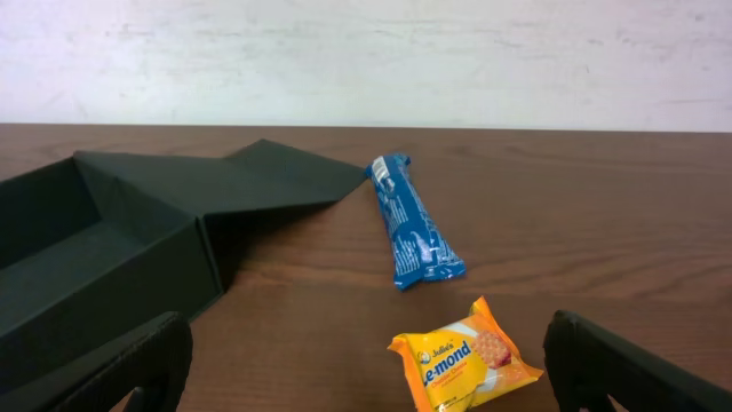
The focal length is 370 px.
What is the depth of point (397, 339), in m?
0.251
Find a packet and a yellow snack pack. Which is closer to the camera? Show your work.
Packet: at (426, 259), depth ≈ 30.0 cm
Yellow snack pack: at (466, 366), depth ≈ 23.1 cm
Depths: 23.1 < 30.0
Answer: yellow snack pack
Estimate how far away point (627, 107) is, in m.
0.566
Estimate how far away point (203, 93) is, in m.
0.610
